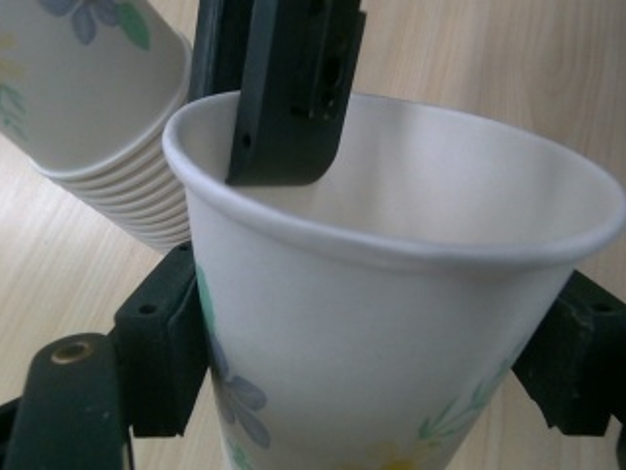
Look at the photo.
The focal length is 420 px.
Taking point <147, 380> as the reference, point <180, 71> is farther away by 7 centimeters.
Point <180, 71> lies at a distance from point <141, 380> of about 11 centimeters.
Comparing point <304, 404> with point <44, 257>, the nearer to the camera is point <304, 404>.
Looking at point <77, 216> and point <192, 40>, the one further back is point <192, 40>.
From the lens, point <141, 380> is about 7 centimeters away.
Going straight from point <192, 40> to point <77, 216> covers 17 centimeters.
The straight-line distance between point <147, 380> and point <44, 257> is 25 centimeters.
